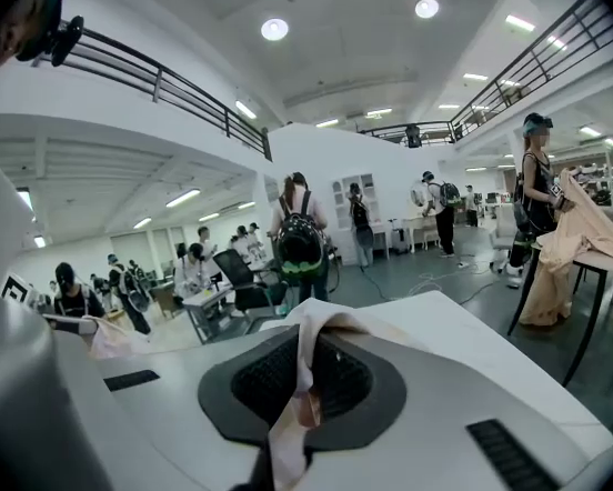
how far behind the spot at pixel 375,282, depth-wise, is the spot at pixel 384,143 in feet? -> approx. 2.9 feet
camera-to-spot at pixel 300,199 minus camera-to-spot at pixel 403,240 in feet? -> approx. -6.6 feet
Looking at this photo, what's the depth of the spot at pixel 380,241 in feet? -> approx. 11.8 feet
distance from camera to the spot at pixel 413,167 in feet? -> approx. 10.8 feet
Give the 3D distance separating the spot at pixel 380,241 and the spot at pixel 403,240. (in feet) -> approx. 1.7 feet
